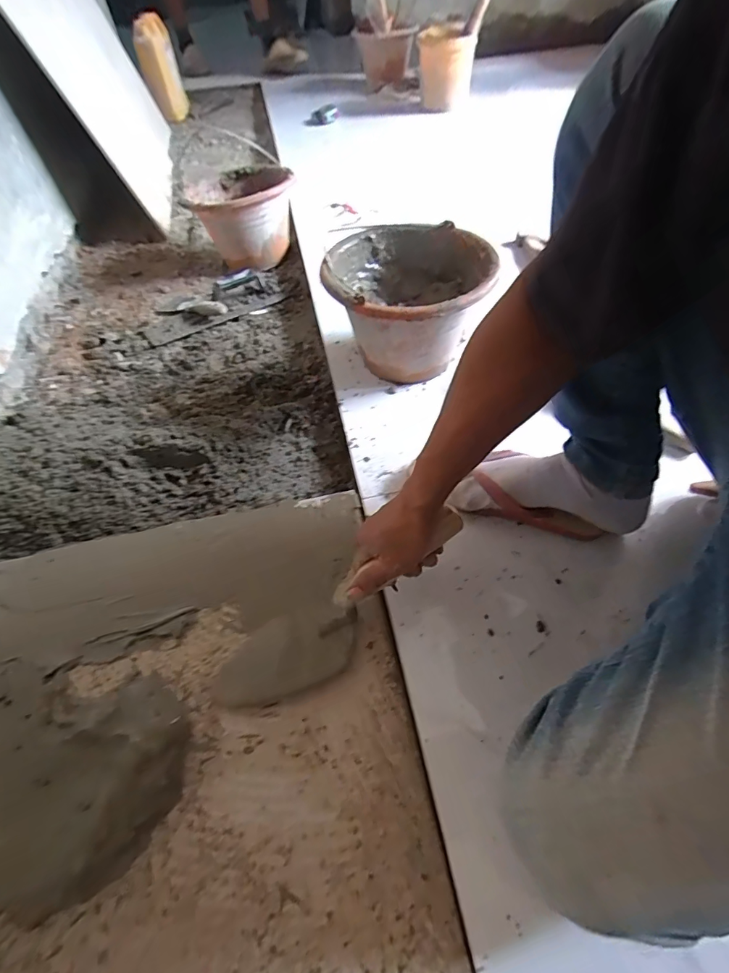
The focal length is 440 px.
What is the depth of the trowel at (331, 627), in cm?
46.8
